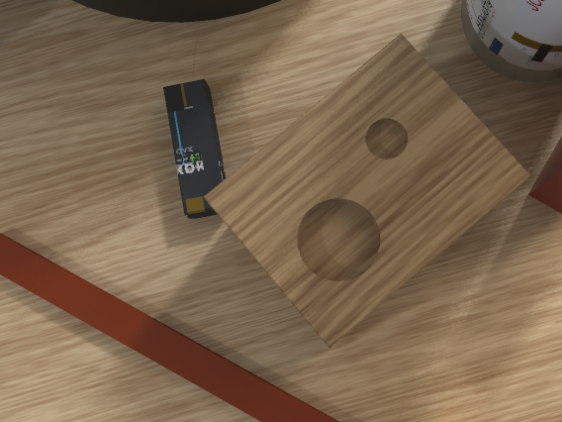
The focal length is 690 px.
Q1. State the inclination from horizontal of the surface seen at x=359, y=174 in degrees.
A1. 0

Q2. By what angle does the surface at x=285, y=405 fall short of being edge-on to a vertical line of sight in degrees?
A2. 90

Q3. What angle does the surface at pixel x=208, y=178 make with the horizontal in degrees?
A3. 0

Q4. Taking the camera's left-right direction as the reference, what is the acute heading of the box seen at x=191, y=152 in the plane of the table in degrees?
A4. 80

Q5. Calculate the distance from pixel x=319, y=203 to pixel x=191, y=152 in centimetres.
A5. 8

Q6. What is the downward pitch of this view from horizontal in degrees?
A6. 79

